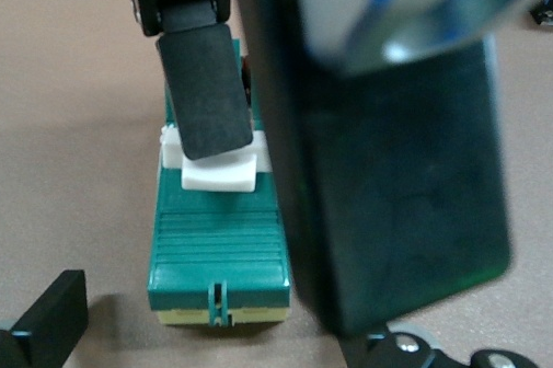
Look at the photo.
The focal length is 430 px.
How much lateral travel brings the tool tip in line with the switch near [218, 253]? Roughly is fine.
right 5 mm
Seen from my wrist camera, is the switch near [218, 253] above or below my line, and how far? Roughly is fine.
up 29 mm
